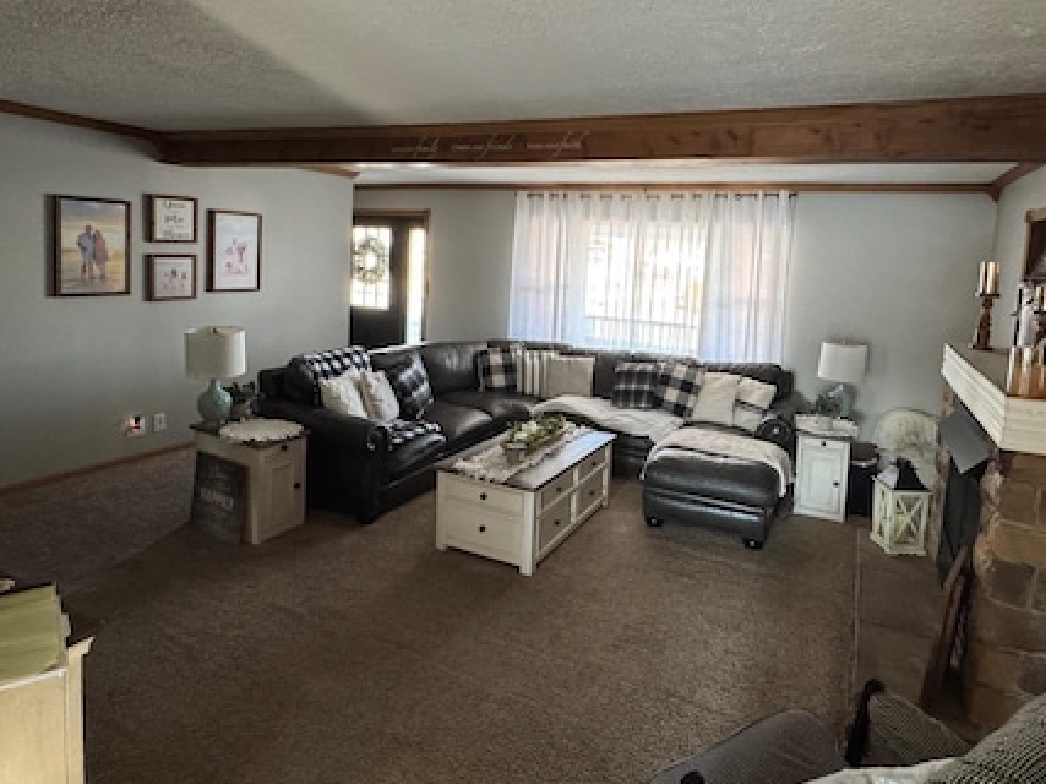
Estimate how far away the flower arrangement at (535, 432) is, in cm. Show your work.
Edges: (504, 445), (565, 420)
True size ≈ 40.3 cm
Size in the image = √((565 − 504)² + (445 − 420)²) = 66 px
Focal length ≈ 630 px
Depth = focal length × true size / size in the image = 630 × 40.3 / 66 = 384.7 cm
